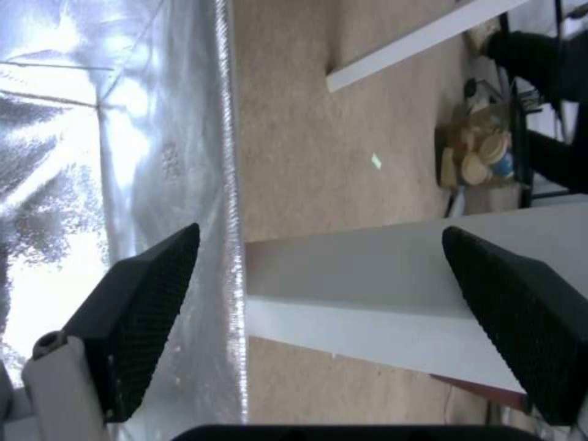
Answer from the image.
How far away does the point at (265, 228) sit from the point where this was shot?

around 53.3 centimetres

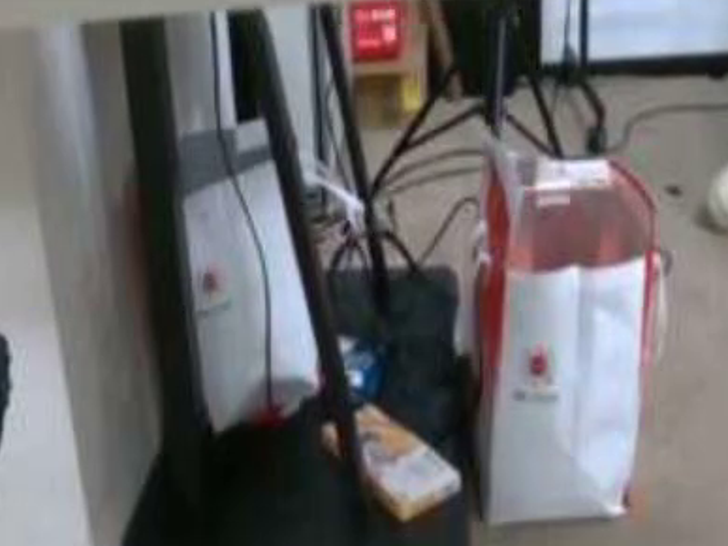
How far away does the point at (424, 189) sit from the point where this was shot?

around 217.3 centimetres

